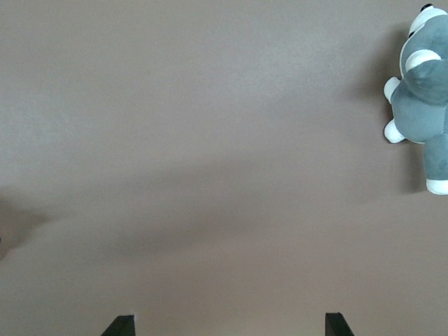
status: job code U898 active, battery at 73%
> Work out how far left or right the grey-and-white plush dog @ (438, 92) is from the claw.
27.0 cm to the right
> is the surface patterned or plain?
it's plain, with just some soft shadows and a slight sheen.
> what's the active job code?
the active job code is U898.
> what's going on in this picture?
a soft toy lies partly out of frame on a plain, pale brownish surface, with two dark gripper tips poking in along the opposite edge.
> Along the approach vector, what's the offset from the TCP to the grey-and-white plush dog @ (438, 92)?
29.8 cm
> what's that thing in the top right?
it's a blue-grey and white plush toy animal, partly cut off by the edge.
